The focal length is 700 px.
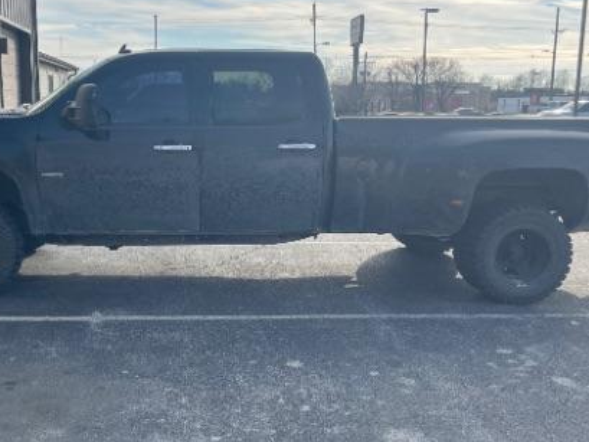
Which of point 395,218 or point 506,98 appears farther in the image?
point 506,98

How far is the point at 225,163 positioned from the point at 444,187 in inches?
72.0

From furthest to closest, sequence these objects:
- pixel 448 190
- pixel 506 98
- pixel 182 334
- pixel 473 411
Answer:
pixel 506 98
pixel 448 190
pixel 182 334
pixel 473 411

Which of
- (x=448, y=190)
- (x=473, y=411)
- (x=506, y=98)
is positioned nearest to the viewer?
(x=473, y=411)

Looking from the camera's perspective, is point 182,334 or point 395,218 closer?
point 182,334

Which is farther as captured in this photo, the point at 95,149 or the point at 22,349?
the point at 95,149

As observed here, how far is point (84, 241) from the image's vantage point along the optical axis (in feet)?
19.1

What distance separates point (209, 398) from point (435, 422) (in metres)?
1.25

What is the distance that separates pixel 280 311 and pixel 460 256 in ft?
5.50

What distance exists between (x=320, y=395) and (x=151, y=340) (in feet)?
4.66

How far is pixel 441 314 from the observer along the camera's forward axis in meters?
5.80

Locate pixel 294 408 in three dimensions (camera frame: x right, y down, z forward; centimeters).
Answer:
(0, 104, 392)

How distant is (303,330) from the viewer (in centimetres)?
527

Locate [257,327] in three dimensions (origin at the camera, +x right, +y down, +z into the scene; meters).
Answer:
(-0.28, 0.80, 5.29)

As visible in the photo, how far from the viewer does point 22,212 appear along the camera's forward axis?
18.9ft

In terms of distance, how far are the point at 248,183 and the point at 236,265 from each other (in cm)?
163

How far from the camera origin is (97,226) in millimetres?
5737

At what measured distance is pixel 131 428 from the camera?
3.59 m

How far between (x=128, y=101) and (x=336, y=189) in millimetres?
1873

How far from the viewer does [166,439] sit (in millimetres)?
3493

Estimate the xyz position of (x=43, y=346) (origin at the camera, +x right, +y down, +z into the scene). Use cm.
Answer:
(-173, 87, 473)

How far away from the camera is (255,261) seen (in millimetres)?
7443

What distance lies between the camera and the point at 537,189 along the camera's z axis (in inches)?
251
